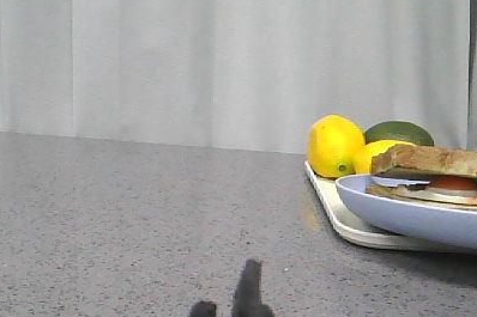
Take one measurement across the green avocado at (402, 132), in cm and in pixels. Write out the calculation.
Physical size ≈ 6.8 cm
Opposite edges: (366, 131), (429, 134)
Size in the image = √((429 − 366)² + (134 − 131)²) = 63 px
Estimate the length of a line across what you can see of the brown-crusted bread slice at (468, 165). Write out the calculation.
Physical size ≈ 2.2 cm
Opposite edges: (467, 178), (471, 149)
Size in the image = √((471 − 467)² + (178 − 149)²) = 29 px
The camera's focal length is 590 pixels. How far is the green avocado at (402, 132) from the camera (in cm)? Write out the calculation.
Distance from the camera = focal length × physical size ÷ size in the image = 590 × 6.8 ÷ 63 = 63.7 cm
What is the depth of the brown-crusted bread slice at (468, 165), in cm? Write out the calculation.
Distance from the camera = focal length × physical size ÷ size in the image = 590 × 2.2 ÷ 29 = 44.8 cm
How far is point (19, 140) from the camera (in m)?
0.753
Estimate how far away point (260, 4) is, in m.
0.733
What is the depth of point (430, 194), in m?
0.462
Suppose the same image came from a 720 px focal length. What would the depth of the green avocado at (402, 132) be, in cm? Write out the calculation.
Distance from the camera = focal length × physical size ÷ size in the image = 720 × 6.8 ÷ 63 = 77.7 cm
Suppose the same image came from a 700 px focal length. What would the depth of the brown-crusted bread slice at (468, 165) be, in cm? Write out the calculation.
Distance from the camera = focal length × physical size ÷ size in the image = 700 × 2.2 ÷ 29 = 53.1 cm
